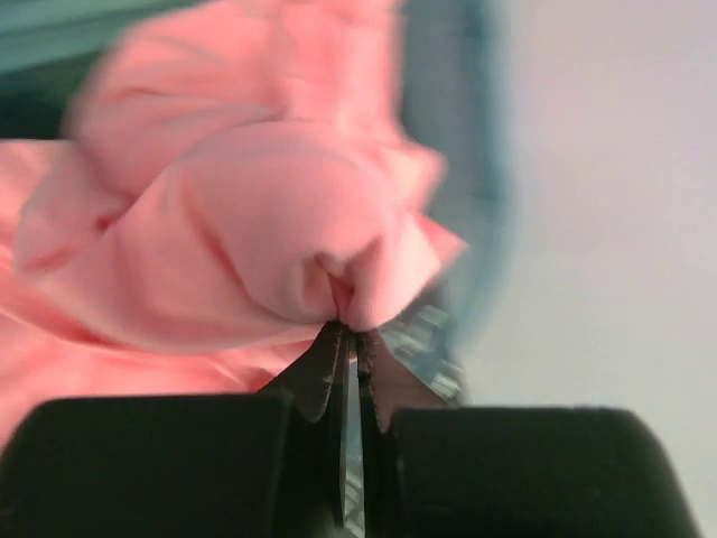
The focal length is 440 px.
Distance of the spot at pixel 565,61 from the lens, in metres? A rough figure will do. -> about 0.24 m
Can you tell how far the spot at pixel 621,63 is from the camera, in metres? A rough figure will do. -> about 0.22 m
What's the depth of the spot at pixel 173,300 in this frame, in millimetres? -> about 159 mm
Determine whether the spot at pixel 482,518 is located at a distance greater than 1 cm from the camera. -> yes
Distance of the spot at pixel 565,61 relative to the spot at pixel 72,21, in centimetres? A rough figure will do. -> about 24 cm
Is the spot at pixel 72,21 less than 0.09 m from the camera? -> no
